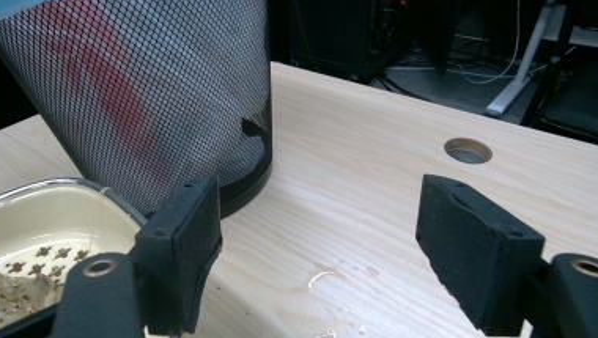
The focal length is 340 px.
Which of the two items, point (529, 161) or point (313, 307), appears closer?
point (313, 307)

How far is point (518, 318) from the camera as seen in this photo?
7.2cm

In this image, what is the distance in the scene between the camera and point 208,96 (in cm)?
25.9

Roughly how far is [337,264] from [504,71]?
6.830 feet

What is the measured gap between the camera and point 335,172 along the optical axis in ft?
1.215

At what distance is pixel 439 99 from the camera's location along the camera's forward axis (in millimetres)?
1770

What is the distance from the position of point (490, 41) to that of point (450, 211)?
2.395 m

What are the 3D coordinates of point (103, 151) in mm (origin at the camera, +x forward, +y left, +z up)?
(259, 152, 13)

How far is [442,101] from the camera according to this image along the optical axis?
68.95 inches

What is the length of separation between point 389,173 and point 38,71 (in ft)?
1.022

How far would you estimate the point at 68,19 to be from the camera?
7.53 inches

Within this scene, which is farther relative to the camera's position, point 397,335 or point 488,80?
point 488,80

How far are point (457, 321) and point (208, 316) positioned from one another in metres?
0.178

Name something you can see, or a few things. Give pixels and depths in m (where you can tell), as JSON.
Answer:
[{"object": "tray", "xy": [35, 192], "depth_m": 0.170}, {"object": "mesh", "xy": [214, 80]}]

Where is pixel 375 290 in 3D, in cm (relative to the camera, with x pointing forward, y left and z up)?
(26.0, -5.8, -9.2)

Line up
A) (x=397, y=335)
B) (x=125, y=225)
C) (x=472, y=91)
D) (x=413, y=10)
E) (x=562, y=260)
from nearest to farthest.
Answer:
(x=562, y=260) < (x=125, y=225) < (x=397, y=335) < (x=472, y=91) < (x=413, y=10)

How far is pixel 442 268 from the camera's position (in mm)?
91

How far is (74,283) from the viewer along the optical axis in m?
0.057
